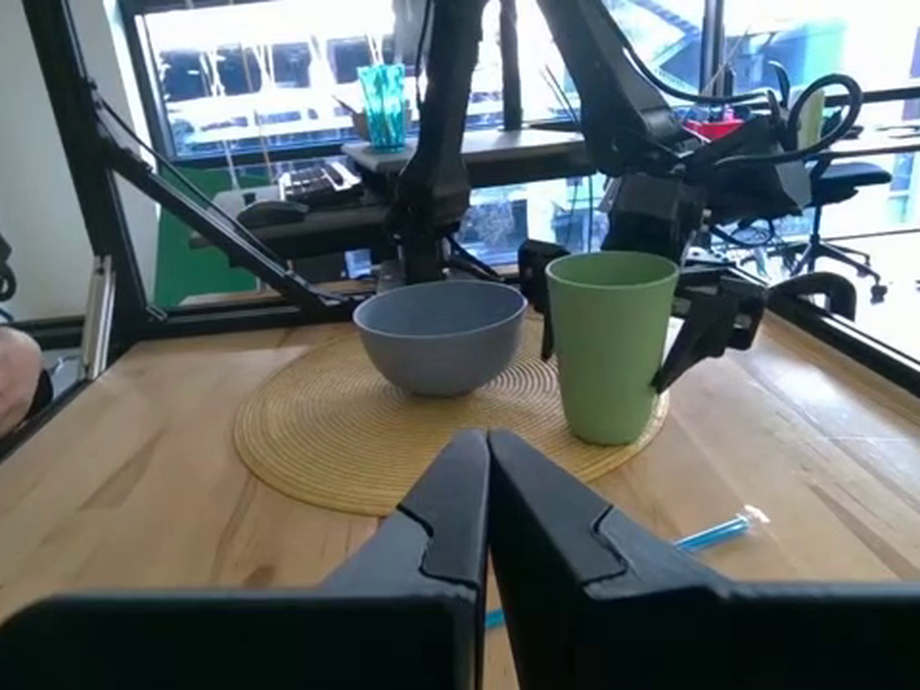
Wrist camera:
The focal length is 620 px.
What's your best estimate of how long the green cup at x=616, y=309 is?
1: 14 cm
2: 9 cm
1
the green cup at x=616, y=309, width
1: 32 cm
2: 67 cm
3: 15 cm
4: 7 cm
4
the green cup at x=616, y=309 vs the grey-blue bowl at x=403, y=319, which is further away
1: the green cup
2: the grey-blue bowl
2
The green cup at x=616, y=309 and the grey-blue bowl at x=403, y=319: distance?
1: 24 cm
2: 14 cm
1
